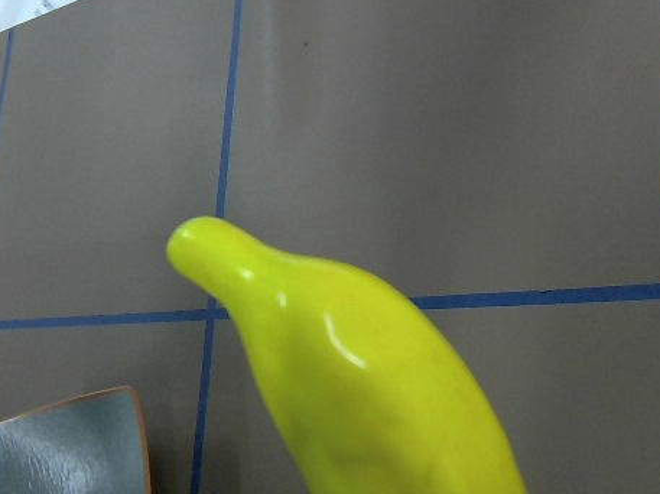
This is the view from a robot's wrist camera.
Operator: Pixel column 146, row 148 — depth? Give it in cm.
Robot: Approx. 72.1 cm
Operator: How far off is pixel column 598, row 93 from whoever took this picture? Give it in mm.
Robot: Approx. 459 mm
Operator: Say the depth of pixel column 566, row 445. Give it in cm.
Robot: Approx. 41.9 cm
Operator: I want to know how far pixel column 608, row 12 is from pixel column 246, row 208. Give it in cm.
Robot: Approx. 34.4 cm
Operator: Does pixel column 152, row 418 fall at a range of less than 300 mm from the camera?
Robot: No
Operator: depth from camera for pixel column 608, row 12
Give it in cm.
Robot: Approx. 46.8 cm
